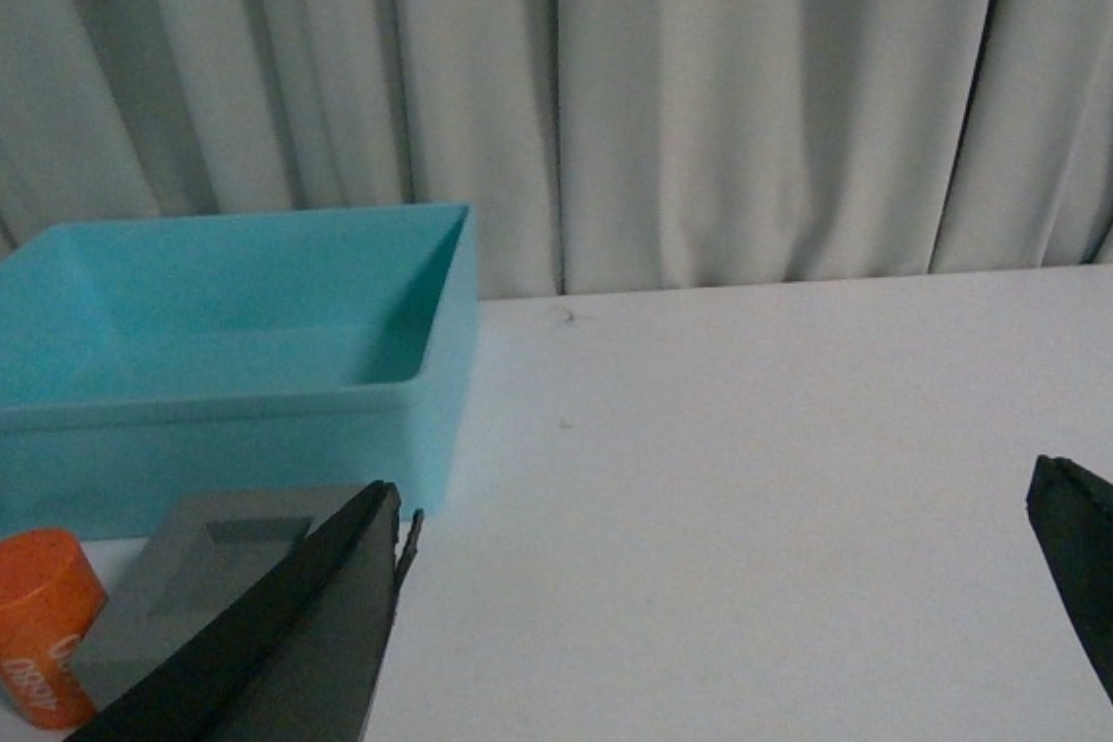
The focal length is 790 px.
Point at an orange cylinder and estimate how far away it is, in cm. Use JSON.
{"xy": [50, 597], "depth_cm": 32.3}
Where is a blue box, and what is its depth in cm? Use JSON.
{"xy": [175, 357], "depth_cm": 61.2}
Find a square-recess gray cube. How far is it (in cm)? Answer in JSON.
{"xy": [219, 540], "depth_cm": 35.8}
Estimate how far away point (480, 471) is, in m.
0.497
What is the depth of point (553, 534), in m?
0.450
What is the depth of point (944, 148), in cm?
61.9
